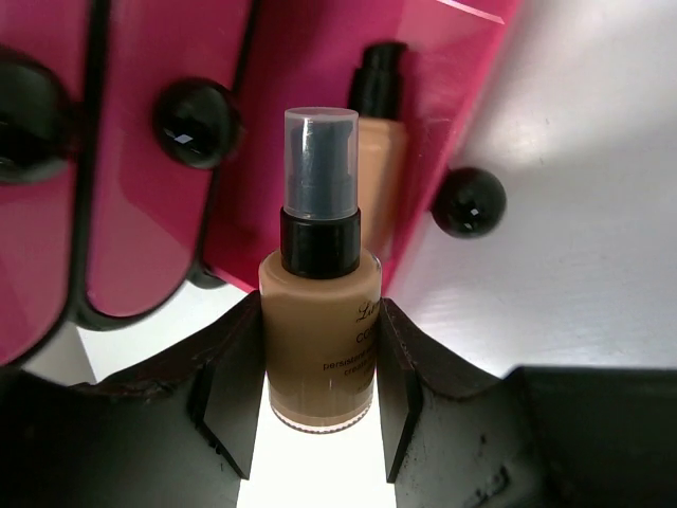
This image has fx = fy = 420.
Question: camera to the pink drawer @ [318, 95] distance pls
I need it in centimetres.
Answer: 20.7 centimetres.

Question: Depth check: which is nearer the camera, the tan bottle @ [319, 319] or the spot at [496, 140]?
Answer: The tan bottle @ [319, 319].

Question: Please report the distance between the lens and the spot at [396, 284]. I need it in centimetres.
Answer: 22.3 centimetres.

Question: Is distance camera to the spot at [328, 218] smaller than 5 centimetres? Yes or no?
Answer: No.

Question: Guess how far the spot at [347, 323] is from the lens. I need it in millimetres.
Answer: 116 millimetres.

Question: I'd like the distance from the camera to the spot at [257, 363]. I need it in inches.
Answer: 4.9 inches.

